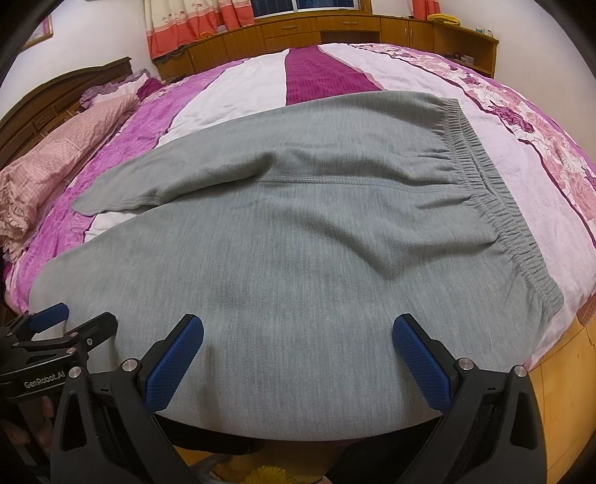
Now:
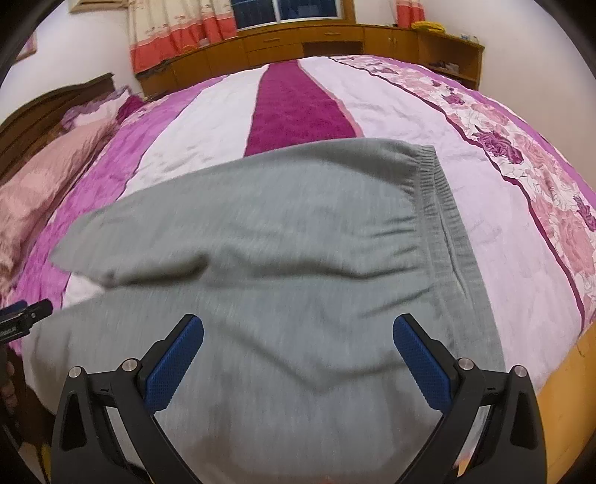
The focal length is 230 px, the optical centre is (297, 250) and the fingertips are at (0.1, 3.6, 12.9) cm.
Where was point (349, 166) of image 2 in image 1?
[387, 113]
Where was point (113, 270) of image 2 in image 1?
[156, 187]
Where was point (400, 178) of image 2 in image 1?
[431, 123]
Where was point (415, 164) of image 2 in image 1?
[443, 111]
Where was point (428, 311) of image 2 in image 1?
[473, 212]
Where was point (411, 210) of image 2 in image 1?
[443, 146]
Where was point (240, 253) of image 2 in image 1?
[305, 154]
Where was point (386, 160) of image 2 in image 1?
[418, 107]
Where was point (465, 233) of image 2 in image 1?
[491, 163]
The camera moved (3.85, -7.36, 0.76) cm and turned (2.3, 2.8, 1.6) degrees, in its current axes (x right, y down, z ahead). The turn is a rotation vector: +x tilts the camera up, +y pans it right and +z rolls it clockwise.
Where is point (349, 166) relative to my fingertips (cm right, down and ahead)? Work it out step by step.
Same point in image 1: (387, 113)
Lens distortion: too large to triangulate
Depth ≈ 24.4 cm
Right of the camera ≈ 6.0 cm
Down from the camera ≈ -9.6 cm
From the fingertips = (right, down, depth) - fingertips = (6.0, -9.6, 24.4) - (0.1, 3.6, 12.9) = (5.9, -13.2, 11.5) cm
Would closing now pinch that exact spot? no
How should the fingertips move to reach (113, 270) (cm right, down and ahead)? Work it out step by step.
Same point in image 1: (156, 187)
Lens distortion: too large to triangulate
Depth ≈ 18.4 cm
Right of the camera ≈ -19.5 cm
Down from the camera ≈ 2.1 cm
From the fingertips = (right, down, depth) - fingertips = (-19.5, 2.1, 18.4) - (0.1, 3.6, 12.9) = (-19.6, -1.5, 5.5) cm
Would closing now pinch that exact spot? no
